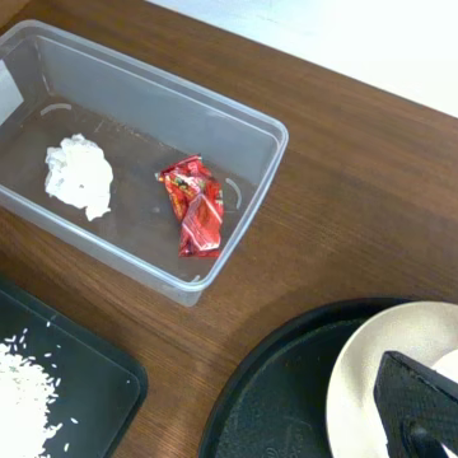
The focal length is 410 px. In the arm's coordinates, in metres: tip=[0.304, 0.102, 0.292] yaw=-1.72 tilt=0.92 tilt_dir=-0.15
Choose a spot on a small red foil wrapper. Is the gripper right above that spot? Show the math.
Small red foil wrapper: pixel (194, 188)
Where the gripper would land: (178, 421)
Offset right in the image: about 0.014 m
Offset up in the image: about 0.217 m
Image right, in the arm's axes = (cos(yaw), sin(yaw)) = (cos(-1.72), sin(-1.72)) = (-0.149, -0.989)
Image up, in the arm's axes = (-sin(yaw), cos(yaw)) = (0.989, -0.149)
Move = offset right * image right + offset up * image up = 0.014 * (-0.149, -0.989) + 0.217 * (0.989, -0.149) = (0.213, -0.046) m
Goal = tip + move = (0.304, 0.102) + (0.213, -0.046) = (0.517, 0.056) m
Distance to move = sqrt(0.213^2 + (-0.046)^2) = 0.218 m
Lined up (within 0.02 m)? 0.218 >= 0.02, so no
